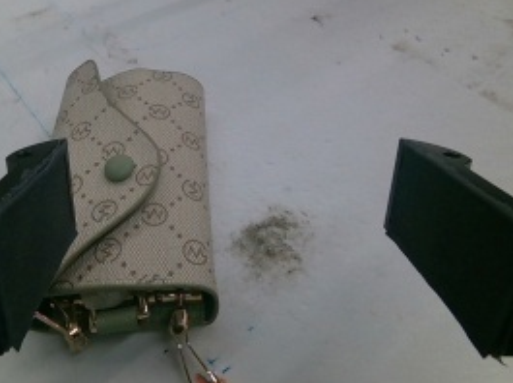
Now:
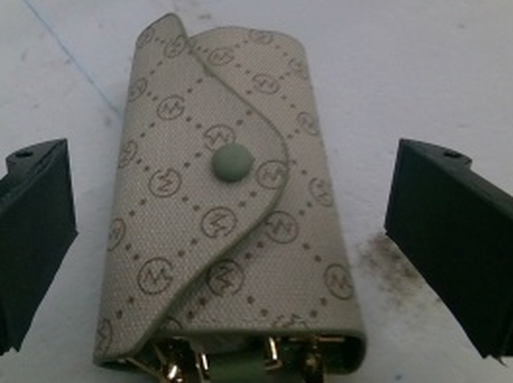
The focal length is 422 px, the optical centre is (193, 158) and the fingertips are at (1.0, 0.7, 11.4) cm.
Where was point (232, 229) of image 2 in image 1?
[113, 214]
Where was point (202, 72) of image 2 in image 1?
[106, 104]
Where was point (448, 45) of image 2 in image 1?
[325, 78]
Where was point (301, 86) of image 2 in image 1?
[189, 112]
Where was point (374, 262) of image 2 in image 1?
[243, 245]
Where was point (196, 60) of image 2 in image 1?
[103, 95]
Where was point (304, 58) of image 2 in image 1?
[198, 92]
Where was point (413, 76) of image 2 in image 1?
[294, 103]
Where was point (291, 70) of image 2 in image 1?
[183, 101]
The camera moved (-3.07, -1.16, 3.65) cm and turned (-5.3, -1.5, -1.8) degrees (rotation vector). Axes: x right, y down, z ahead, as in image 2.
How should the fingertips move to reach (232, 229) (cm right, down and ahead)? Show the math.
Match in image 1: (113, 214)
Lens distortion: small
With the camera's turn undone = (113, 214) rotated by (5.3, 1.5, 1.8) degrees = (124, 172)
Disparity in x = 124 − 232 = -108 px
Pixels from centre = 124 − 193 = -69 px
Depth = (focal length × move right − pixels from centre × move ahead) ÷ disparity = (422 × (-3.07) − (-69) × 3.65) ÷ (-108) = (-1295.54 − (-251.85)) ÷ (-108) = -1043.69 ÷ (-108) = 9.7 cm
Right of the camera = (x − centre x) × depth ÷ focal length = (232 − 193) × 9.7 ÷ 422 = 0.9 cm
Down from the camera = (y − centre y) × depth ÷ focal length = (229 − 158) × 9.7 ÷ 422 = 1.6 cm
Offset = (right, down, depth) − fingertips = (0.9, 1.6, 9.7) − (1.0, 0.7, 11.4) = (-0.1, 0.9, -1.7) cm
Between the fingers? yes
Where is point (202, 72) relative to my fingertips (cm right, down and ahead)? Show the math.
Match in image 1: (106, 104)
Lens distortion: small
With the camera's turn undone = (106, 104) rotated by (5.3, 1.5, 1.8) degrees = (118, 62)
Disparity in x = 118 − 202 = -84 px
Pixels from centre = 118 − 193 = -75 px
Depth = (focal length × move right − pixels from centre × move ahead) ÷ disparity = (422 × (-3.07) − (-75) × 3.65) ÷ (-84) = (-1295.54 − (-273.75)) ÷ (-84) = -1021.79 ÷ (-84) = 12.2 cm
Right of the camera = (x − centre x) × depth ÷ focal length = (202 − 193) × 12.2 ÷ 422 = 0.3 cm
Down from the camera = (y − centre y) × depth ÷ focal length = (72 − 158) × 12.2 ÷ 422 = -2.5 cm
Offset = (right, down, depth) − fingertips = (0.3, -2.5, 12.2) − (1.0, 0.7, 11.4) = (-0.7, -3.2, 0.8) cm
Between the fingers? no
